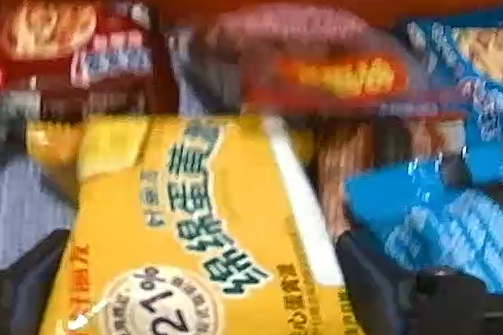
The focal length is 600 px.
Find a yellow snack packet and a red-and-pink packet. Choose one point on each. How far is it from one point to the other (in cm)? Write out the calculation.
Yellow snack packet: pixel (204, 254), depth ~ 12.6 cm
Red-and-pink packet: pixel (308, 62), depth ~ 18.8 cm
Difference in the image plane ~ 5.5 cm
Depth difference = 18.8 - 12.6 = 6.2 cm
Straight-line distance = sqrt(difference in the image plane**2 + depth difference**2) = sqrt(5.5**2 + 6.2**2) = 8.3 cm
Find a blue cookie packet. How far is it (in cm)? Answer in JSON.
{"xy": [492, 70], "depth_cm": 23.8}
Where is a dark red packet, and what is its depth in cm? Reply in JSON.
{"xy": [67, 62], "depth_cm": 19.5}
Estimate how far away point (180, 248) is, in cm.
12.7
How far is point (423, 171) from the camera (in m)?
0.170
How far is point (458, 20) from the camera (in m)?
0.266
